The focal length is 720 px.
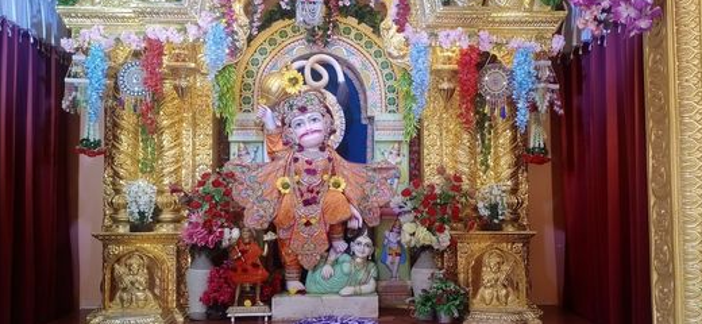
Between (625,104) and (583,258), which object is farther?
(583,258)

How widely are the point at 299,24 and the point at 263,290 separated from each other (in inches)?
90.6

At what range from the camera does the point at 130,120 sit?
600 centimetres

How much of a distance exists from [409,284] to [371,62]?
203 centimetres

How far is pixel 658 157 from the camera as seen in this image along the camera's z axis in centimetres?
384

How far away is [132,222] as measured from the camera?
19.1 ft

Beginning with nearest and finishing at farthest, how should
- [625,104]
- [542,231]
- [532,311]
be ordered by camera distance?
[625,104], [532,311], [542,231]

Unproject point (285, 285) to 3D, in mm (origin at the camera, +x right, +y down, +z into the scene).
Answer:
(-557, 1052, 6122)

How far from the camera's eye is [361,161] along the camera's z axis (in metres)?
6.63

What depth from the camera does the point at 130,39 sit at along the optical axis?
575 centimetres

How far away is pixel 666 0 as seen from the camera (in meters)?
3.74

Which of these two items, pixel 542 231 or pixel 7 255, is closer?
pixel 7 255

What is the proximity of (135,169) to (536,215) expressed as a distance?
3.64 metres

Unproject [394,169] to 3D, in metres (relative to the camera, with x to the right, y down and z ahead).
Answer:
(0.38, 0.06, 6.20)

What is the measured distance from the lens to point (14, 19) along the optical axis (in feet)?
18.0

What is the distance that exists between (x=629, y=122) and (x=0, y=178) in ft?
14.2

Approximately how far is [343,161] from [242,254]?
1164 mm

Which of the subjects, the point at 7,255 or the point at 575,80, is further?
the point at 575,80

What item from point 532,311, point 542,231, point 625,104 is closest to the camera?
point 625,104

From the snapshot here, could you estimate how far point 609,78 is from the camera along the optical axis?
16.8ft

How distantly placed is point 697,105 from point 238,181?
361 centimetres

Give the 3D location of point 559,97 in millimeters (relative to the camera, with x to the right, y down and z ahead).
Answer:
(1740, -535, 5968)

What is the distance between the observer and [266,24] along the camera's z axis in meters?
6.55
